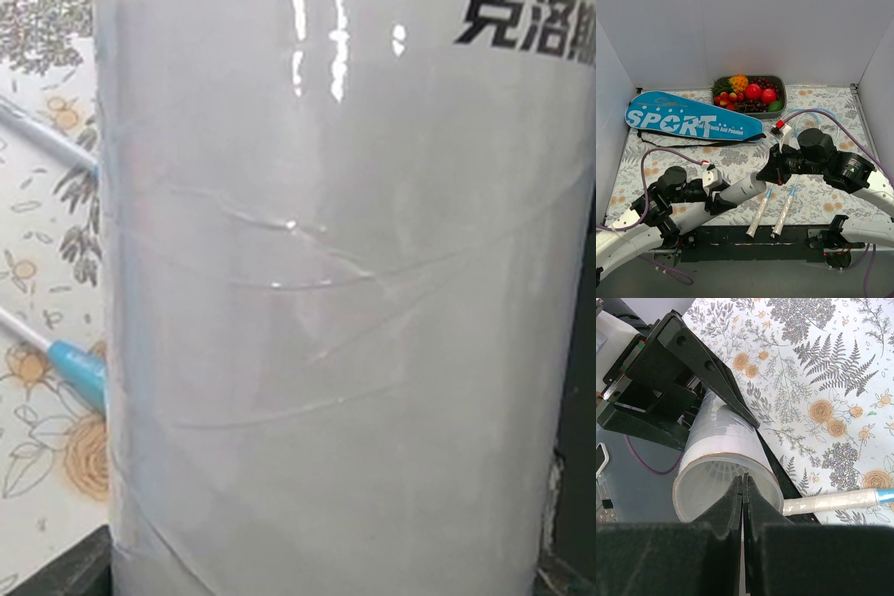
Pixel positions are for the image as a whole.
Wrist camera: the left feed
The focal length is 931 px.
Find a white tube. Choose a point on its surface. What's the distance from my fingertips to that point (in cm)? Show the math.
Where the fingertips would meet: at (313, 544), depth ~ 14.9 cm
White tube: at (342, 448), depth ~ 9.1 cm
Forward = object depth - fingertip depth = 9.1 - 14.9 = -5.8 cm
Right of the fingertips ~ 0.3 cm
Down from the fingertips ~ -1.6 cm
Straight-line distance = sqrt(forward**2 + right**2 + down**2) = sqrt((-5.8)**2 + 0.3**2 + (-1.6)**2) = 6.0 cm
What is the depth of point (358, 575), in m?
0.095
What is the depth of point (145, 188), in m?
0.094
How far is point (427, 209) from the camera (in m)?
0.085
